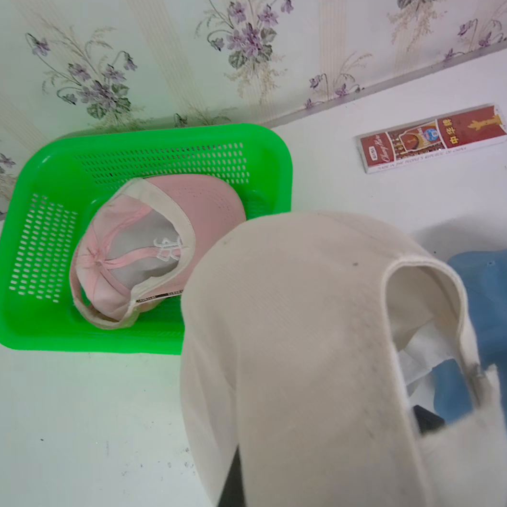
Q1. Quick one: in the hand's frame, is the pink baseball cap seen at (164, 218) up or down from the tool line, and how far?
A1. 0.060 meters down

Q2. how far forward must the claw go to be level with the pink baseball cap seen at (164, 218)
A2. 0.390 meters

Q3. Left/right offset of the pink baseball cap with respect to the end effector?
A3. 0.147 meters left

